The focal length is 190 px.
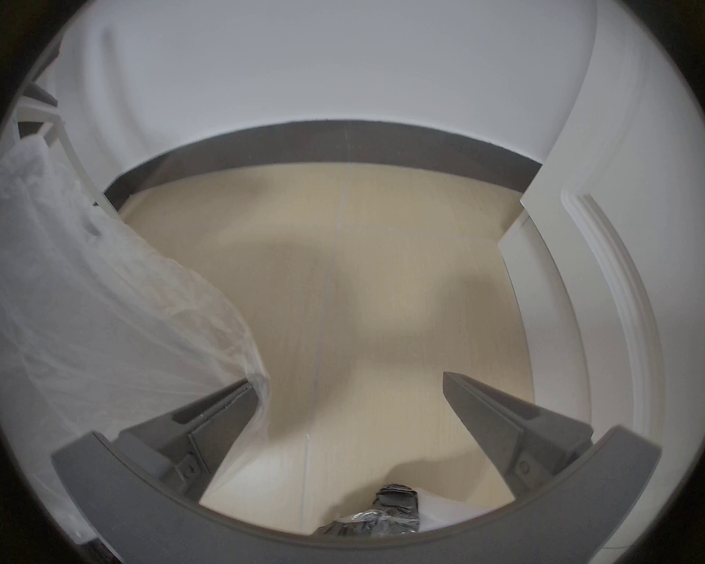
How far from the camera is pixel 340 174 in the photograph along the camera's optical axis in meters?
0.351

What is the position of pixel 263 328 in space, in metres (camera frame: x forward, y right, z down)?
(0.202, -0.102, 0.052)

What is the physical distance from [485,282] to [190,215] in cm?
54.0

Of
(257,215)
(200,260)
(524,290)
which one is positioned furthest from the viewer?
(257,215)

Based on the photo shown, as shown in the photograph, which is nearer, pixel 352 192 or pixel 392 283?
pixel 392 283

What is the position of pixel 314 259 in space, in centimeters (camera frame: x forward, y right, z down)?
(24.8, -5.1, -3.1)

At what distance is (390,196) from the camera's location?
1.031 ft

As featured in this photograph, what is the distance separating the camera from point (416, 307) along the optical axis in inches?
8.51

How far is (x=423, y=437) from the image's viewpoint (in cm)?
14.8

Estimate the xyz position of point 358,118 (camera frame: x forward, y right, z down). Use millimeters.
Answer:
(291, 10, -309)

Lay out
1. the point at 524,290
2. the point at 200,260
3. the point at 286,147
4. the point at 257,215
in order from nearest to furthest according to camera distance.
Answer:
the point at 524,290 → the point at 200,260 → the point at 257,215 → the point at 286,147

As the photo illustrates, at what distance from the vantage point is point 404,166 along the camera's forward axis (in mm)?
367

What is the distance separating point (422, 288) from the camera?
228 mm

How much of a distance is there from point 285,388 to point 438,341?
17.1 cm

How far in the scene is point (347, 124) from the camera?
0.986 ft

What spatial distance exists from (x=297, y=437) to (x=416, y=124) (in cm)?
50.2

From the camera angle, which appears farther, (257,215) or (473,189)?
(473,189)

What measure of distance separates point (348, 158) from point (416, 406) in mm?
442

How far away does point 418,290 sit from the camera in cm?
22.7

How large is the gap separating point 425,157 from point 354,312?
14.07 inches

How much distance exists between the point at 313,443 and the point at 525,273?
1.051 feet

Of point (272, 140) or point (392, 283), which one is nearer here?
point (392, 283)

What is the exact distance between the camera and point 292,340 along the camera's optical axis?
196 mm
